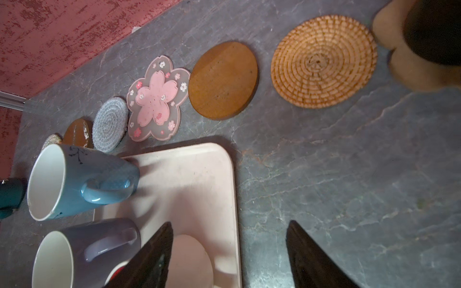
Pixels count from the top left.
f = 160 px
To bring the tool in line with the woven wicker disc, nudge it right.
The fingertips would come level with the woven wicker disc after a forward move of 5.7 inches.
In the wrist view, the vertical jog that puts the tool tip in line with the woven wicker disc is 3.2 inches up.
